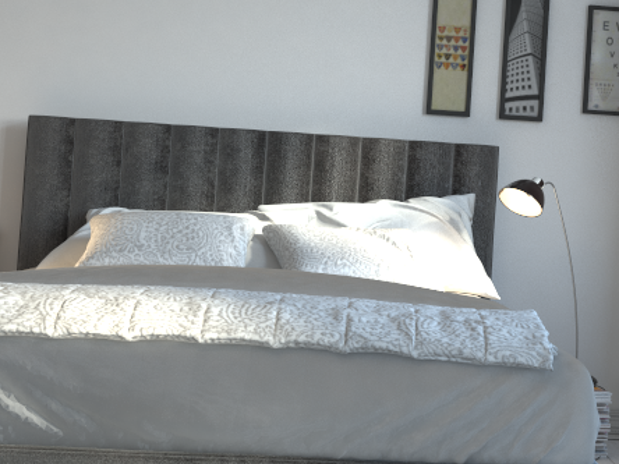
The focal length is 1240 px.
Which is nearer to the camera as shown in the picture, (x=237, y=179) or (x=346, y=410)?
(x=346, y=410)

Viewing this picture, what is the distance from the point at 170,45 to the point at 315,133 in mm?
625

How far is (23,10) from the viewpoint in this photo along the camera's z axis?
463cm

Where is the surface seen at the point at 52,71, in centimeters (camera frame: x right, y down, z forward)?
(-94, -59, 463)

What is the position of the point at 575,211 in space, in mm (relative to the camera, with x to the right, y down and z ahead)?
(1006, -77, 4621)

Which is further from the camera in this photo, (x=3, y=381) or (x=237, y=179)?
(x=237, y=179)

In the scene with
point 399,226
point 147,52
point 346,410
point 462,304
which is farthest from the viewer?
point 147,52

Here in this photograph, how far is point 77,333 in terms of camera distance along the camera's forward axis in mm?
2473

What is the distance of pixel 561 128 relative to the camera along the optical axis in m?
4.61

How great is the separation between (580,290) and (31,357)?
8.75 feet

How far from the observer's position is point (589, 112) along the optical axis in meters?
4.59

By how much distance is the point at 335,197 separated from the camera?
176 inches

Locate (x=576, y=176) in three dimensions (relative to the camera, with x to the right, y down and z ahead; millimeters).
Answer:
(1011, -209, 4616)

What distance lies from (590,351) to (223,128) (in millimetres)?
1605

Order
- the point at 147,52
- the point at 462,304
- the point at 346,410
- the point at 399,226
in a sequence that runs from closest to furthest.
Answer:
1. the point at 346,410
2. the point at 462,304
3. the point at 399,226
4. the point at 147,52

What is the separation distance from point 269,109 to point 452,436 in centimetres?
237

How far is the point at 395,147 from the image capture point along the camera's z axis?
4459 millimetres

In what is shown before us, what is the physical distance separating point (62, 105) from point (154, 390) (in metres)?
2.42

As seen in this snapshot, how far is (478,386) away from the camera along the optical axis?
2.46 m

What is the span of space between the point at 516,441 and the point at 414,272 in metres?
1.45

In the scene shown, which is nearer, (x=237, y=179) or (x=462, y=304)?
(x=462, y=304)

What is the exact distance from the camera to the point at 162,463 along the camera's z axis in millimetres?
2455

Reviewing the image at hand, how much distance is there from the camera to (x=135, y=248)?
3.78m
